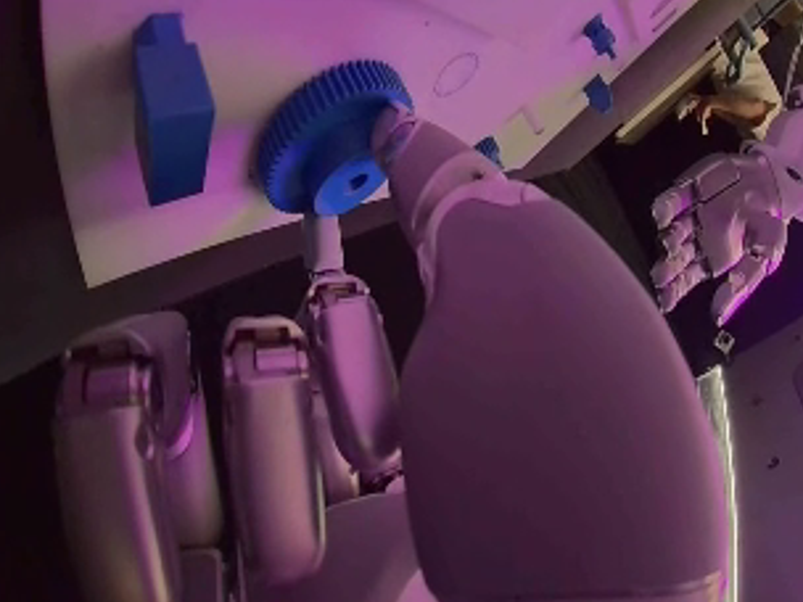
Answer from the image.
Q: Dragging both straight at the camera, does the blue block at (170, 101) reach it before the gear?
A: yes
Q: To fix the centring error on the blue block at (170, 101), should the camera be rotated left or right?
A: left
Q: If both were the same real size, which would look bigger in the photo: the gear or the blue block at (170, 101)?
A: the blue block
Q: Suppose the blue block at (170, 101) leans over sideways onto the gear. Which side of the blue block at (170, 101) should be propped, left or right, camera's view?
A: right
